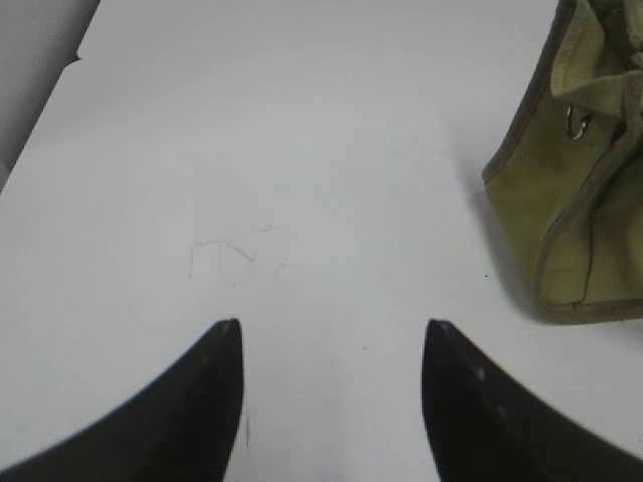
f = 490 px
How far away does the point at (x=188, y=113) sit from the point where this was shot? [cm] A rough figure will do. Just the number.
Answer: 57
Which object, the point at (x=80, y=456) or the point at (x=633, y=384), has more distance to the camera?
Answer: point at (x=633, y=384)
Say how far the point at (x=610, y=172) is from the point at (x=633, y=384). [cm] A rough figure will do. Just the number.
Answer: 16
